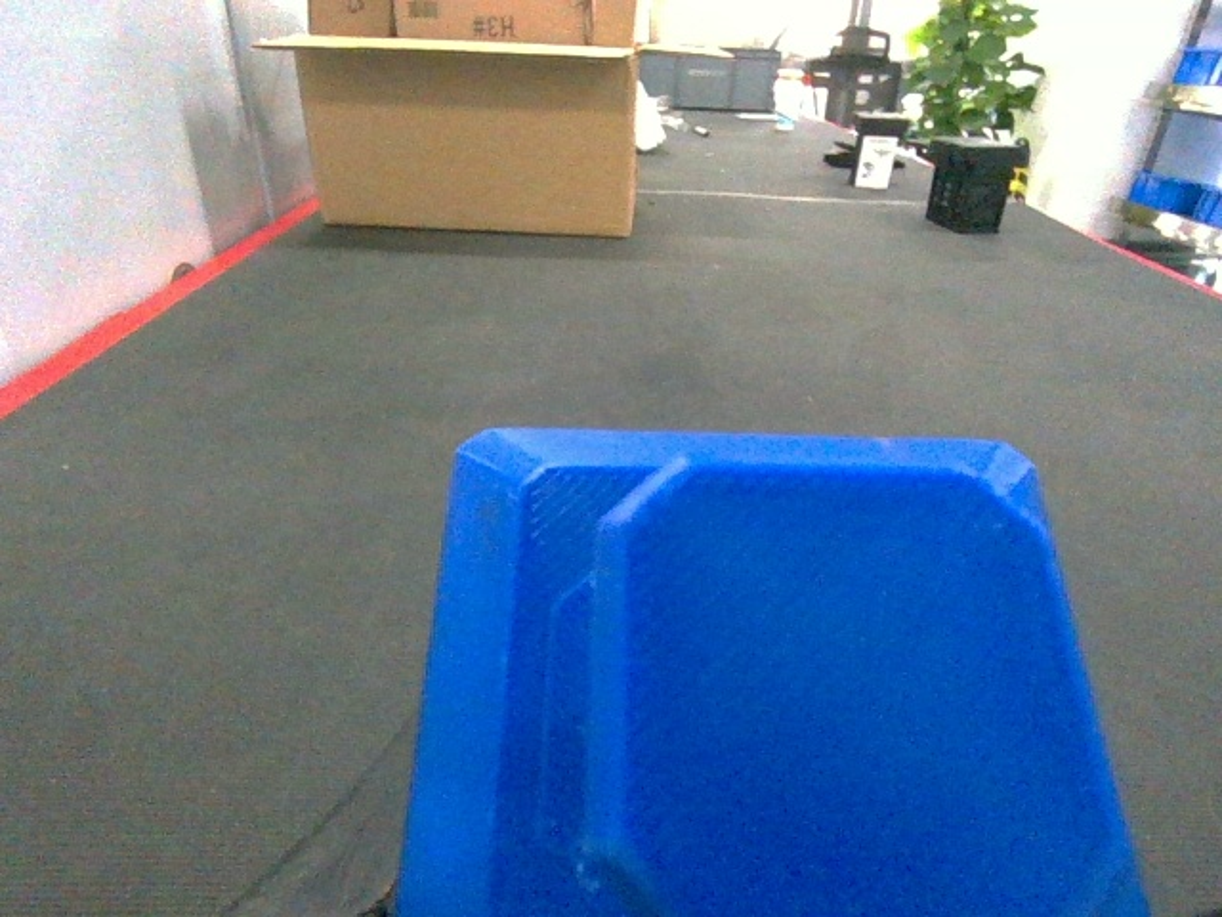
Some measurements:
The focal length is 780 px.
Looking at the black box at pixel [974, 172], how wide is it? In m, please.

0.12 m.

distance camera the black box at pixel [974, 172]
In m, please.

1.22 m.

